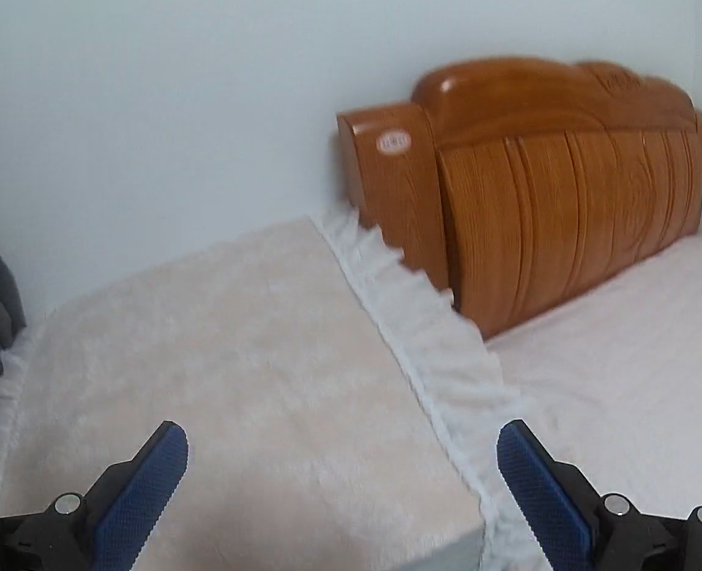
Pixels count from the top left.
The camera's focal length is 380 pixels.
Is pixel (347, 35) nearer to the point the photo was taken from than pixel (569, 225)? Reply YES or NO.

YES

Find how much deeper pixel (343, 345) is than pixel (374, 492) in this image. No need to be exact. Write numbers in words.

one hundred forty-seven millimetres

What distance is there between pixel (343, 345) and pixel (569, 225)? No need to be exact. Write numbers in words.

six hundred two millimetres

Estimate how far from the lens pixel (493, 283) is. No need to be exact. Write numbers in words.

seven hundred seven millimetres

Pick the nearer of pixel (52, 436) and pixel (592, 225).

pixel (52, 436)

